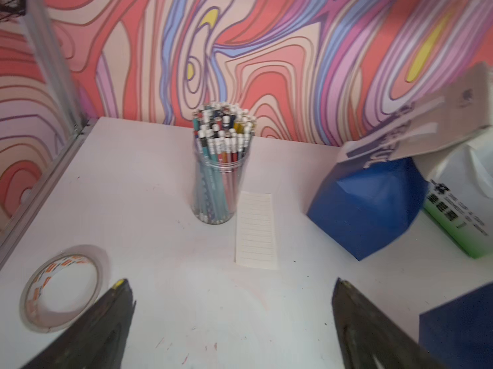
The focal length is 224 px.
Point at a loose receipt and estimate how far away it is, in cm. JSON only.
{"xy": [254, 230], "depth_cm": 40.0}
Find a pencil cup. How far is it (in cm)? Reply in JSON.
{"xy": [220, 170], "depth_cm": 29.6}
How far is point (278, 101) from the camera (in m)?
0.527
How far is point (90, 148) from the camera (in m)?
0.468
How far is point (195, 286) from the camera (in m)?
0.329
